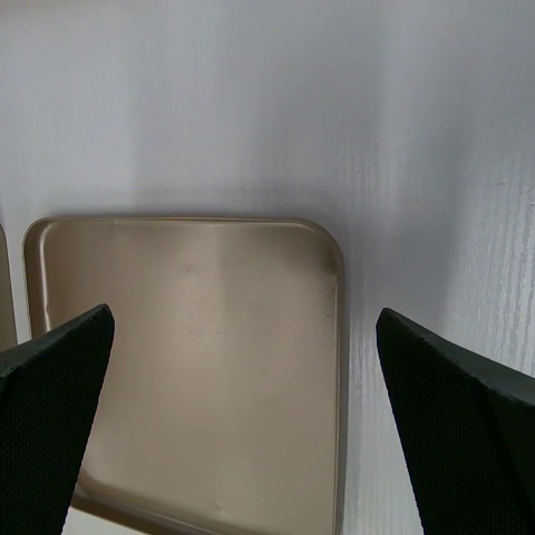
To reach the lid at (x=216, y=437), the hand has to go left.
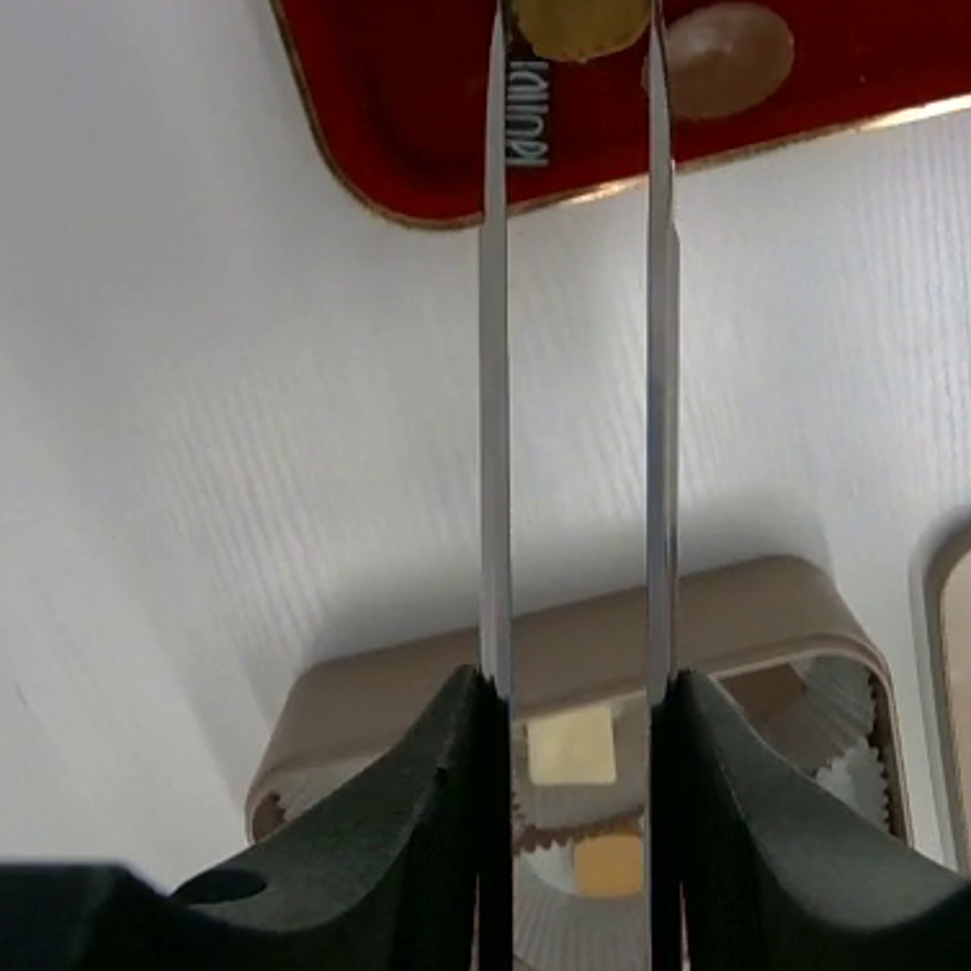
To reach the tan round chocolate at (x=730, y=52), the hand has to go right.
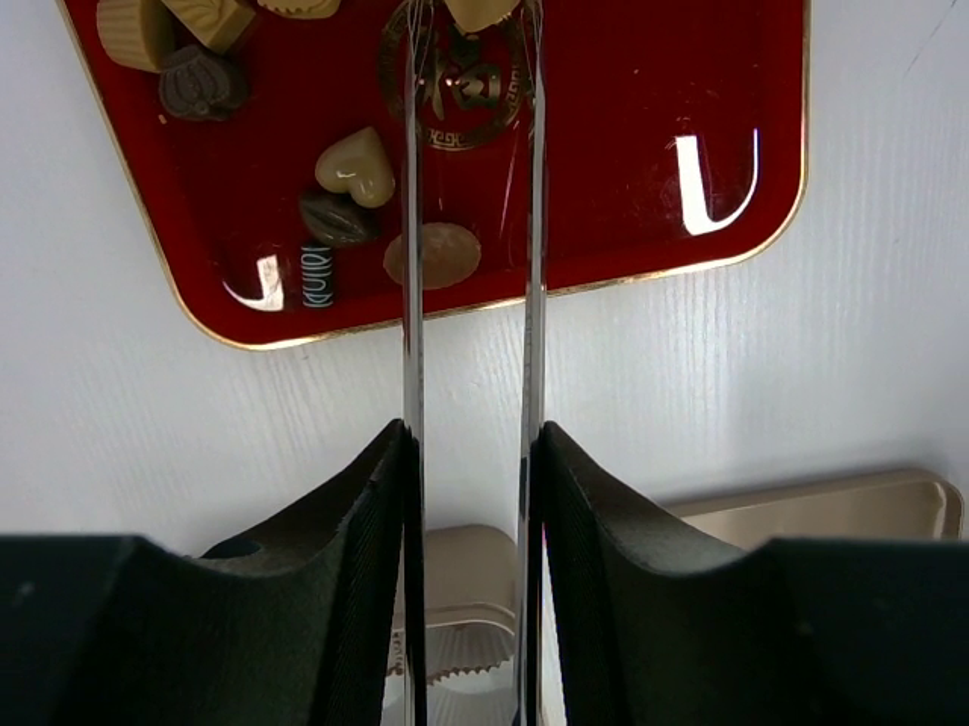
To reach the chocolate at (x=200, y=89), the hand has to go left.
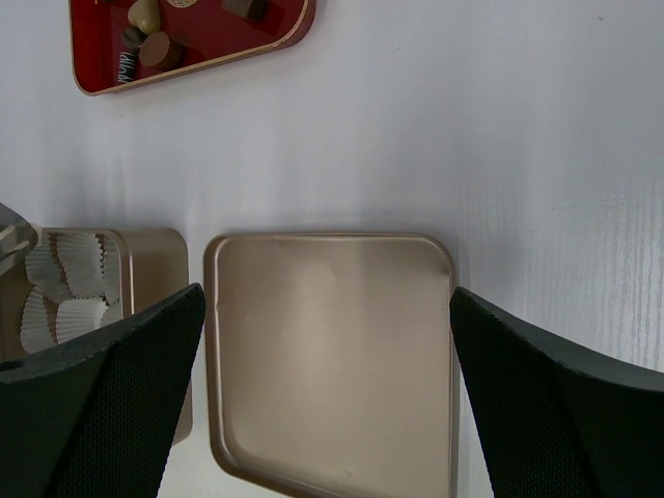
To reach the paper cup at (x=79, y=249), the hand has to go left.
